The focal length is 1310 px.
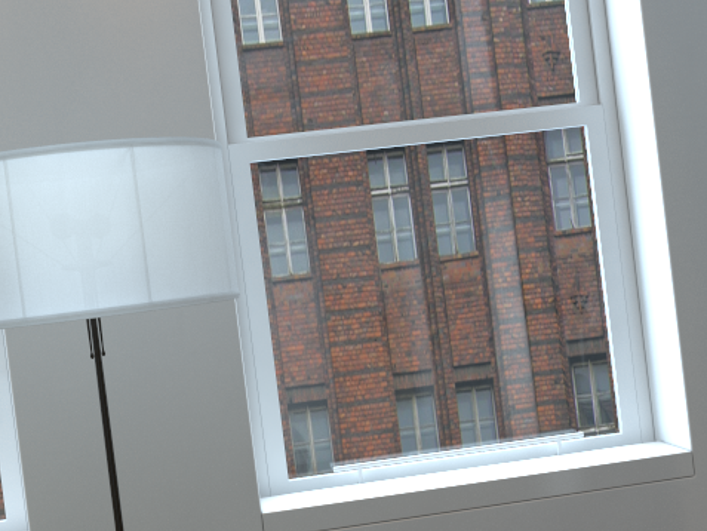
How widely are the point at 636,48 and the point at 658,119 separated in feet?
0.84

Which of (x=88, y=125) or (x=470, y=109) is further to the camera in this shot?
(x=470, y=109)

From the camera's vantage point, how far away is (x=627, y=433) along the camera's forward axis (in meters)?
4.53

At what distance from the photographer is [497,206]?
14.7 ft

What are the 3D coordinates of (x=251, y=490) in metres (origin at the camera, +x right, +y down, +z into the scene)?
(-0.31, 0.69, 4.03)

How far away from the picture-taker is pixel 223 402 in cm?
402

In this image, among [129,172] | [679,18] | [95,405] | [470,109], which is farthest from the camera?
[470,109]

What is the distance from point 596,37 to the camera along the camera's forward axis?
4.53 meters

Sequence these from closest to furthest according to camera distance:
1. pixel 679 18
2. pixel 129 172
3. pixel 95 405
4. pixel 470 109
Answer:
pixel 129 172, pixel 95 405, pixel 679 18, pixel 470 109

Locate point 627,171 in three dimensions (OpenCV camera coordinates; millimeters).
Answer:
(938, -321, 4501)

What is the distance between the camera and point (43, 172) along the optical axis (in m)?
2.75

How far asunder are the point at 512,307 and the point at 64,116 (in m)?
1.62

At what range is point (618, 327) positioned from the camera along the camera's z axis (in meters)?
4.52

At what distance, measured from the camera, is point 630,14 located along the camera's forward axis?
4.30 meters

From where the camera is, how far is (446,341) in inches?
175

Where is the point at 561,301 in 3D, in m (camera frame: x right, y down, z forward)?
(0.71, 0.13, 4.51)

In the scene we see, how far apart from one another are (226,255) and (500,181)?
1.70 metres

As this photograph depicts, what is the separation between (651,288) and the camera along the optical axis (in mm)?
4407

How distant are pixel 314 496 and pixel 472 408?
634 millimetres

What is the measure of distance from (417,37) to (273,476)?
5.12ft

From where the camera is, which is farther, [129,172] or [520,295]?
[520,295]

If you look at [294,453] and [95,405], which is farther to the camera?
[294,453]

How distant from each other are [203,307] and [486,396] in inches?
42.0
